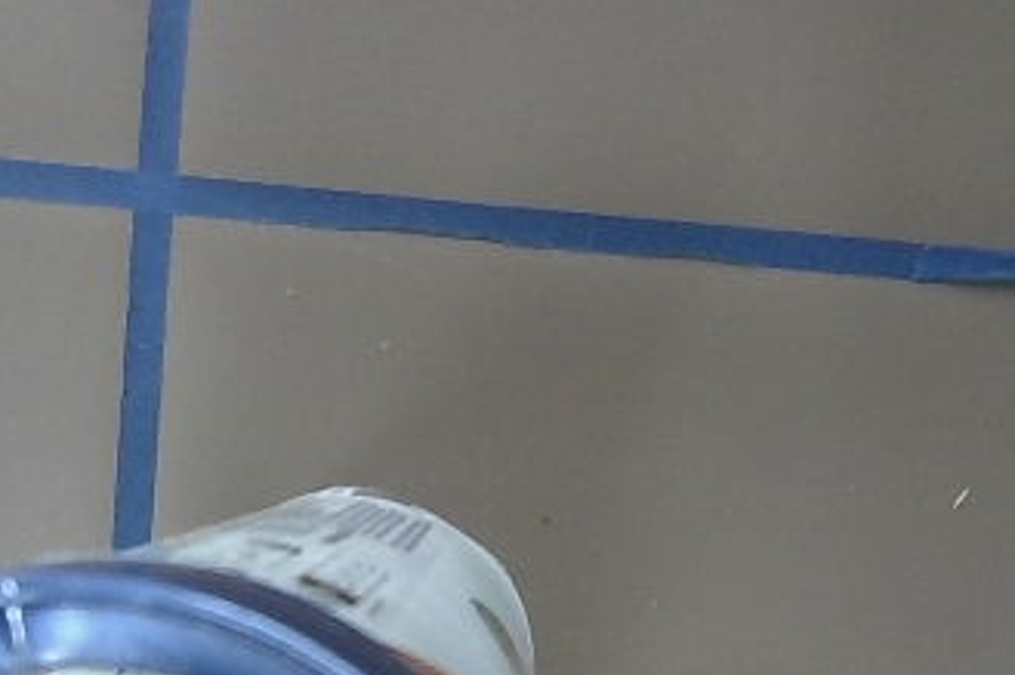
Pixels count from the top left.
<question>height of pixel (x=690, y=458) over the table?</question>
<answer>0 mm</answer>
